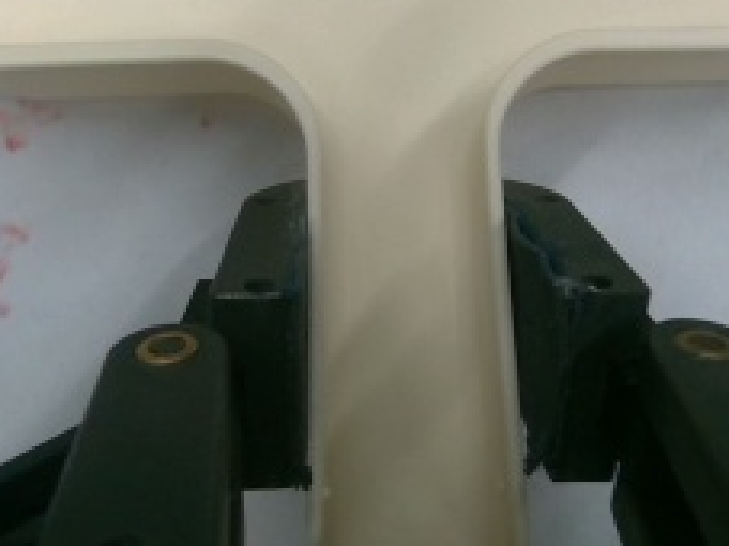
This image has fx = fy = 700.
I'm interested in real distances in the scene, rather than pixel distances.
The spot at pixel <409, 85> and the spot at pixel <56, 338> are 2.7 in apart.
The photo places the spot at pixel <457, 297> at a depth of 3.7 in.
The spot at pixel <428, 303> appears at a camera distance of 3.8 in.
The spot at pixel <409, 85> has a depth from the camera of 3.9 in.
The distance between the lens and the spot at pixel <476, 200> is 3.5 in.
